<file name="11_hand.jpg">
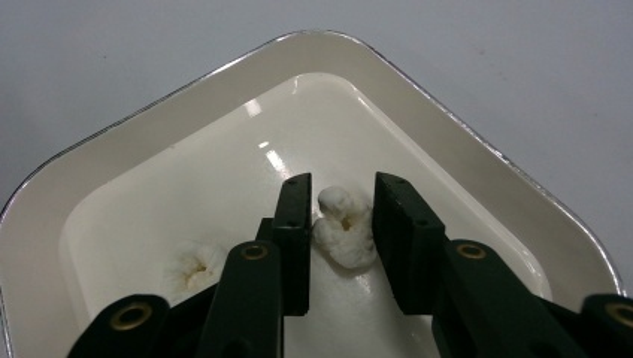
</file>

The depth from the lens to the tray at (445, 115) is 11.3 cm.
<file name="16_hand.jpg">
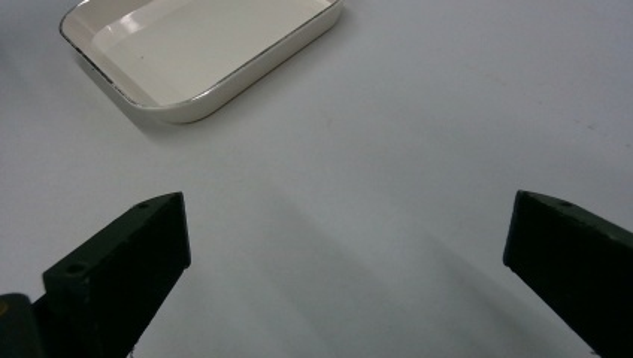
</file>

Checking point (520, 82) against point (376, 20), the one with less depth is point (520, 82).
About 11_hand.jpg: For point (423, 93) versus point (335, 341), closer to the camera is point (335, 341).
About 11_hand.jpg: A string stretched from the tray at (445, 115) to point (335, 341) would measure 8.2 cm.
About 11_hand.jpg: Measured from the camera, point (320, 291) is 10.4 cm away.
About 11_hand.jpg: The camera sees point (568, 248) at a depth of 9.4 cm.
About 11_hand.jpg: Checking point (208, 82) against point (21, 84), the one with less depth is point (208, 82).
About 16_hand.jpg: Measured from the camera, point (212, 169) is 15.4 cm away.
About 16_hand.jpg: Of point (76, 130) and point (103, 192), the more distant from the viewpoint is point (76, 130).
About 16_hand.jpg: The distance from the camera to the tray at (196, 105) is 15.8 cm.
